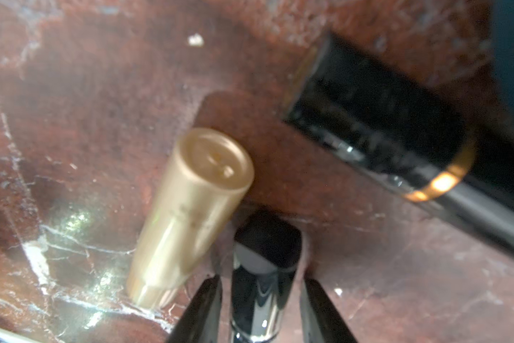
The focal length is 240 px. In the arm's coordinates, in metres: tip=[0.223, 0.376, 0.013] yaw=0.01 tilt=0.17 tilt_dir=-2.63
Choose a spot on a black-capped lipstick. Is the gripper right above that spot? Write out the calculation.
Black-capped lipstick: at (267, 251)
Spot straight below the gripper: (261, 287)
Gap right in the image ≈ 0.002 m
Gap up in the image ≈ 0.033 m
Image right, in the arm's axes = (cos(yaw), sin(yaw)) = (cos(0.01), sin(0.01)) = (1.000, 0.010)
Image up, in the arm's axes = (-sin(yaw), cos(yaw)) = (-0.010, 1.000)
Move = gap right * image right + gap up * image up = 0.002 * (1.000, 0.010) + 0.033 * (-0.010, 1.000) = (0.002, 0.033) m
Target = tip + move = (0.223, 0.376) + (0.002, 0.033) = (0.225, 0.409) m
Length of the move = sqrt(0.002^2 + 0.033^2) = 0.033 m
Lined up (within 0.02 m)? 0.033 >= 0.02, so no
